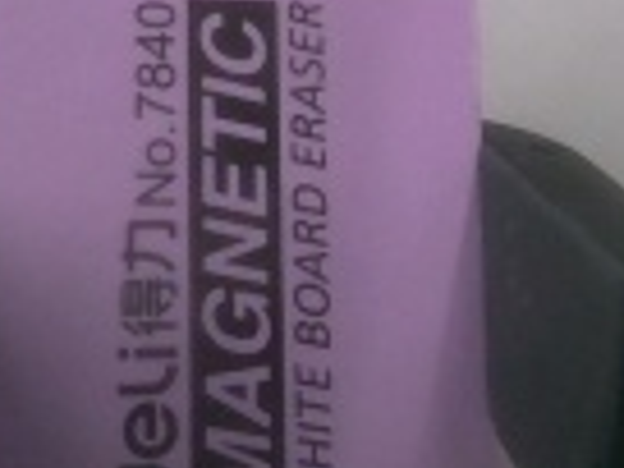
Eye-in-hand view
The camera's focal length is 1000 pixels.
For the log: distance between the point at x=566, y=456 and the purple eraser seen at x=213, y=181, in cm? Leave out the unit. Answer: 3.3
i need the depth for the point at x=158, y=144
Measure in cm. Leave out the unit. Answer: 7.9
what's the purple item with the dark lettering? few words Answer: a magnetic whiteboard eraser
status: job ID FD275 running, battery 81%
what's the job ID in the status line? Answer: The job ID is FD275.
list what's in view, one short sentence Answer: There's a purple whiteboard eraser with dark printing, a dark gripper finger or similar dark part at the right edge, and a pale grey background.
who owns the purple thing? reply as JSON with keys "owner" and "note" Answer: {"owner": null, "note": "can't tell who owns it from the photo"}
